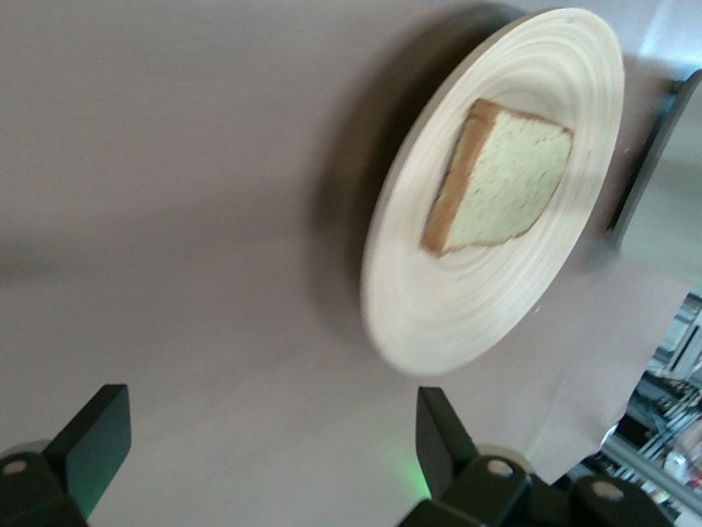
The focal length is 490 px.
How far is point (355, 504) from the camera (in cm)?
52.6
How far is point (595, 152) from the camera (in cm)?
44.4
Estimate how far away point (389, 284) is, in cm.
34.1
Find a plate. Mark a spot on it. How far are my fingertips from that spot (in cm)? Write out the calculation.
Where the fingertips would meet: pixel (272, 414), depth ≈ 16.4 cm
Plate: pixel (434, 312), depth ≈ 40.9 cm
Ahead = object depth - fingertip depth = 40.9 - 16.4 = 24.5 cm
Right of the fingertips ≈ 12.1 cm
Down from the fingertips ≈ 0.7 cm
Total distance = √(ahead² + right² + down²) = √(24.5² + 12.1² + 0.7²) = 27.3 cm
